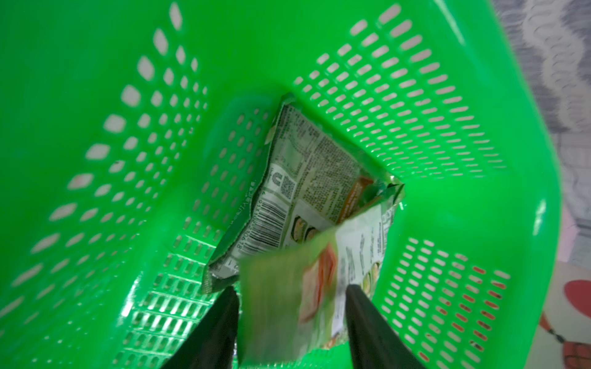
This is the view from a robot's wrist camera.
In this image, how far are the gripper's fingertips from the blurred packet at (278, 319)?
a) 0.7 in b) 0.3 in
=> a) 0.7 in
